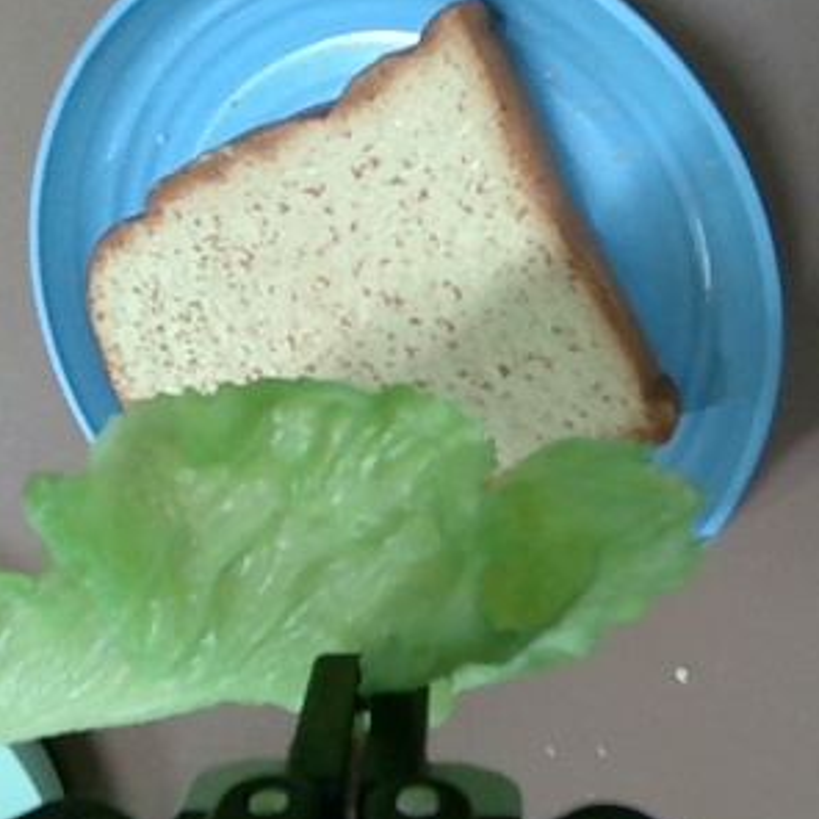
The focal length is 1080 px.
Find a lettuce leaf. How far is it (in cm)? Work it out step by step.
Position in the image: (247, 529)
Edges: (246, 385), (278, 704)
Size in the image = sqrt((278 - 246)^2 + (704 - 385)^2) = 321 px
Actual size: about 4.7 cm
Distance = focal length * actual size / size in the image = 1080 * 4.7 / 321 = 15.8 cm
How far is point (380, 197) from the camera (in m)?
0.259
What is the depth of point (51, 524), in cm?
16.0
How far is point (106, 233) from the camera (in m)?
0.289
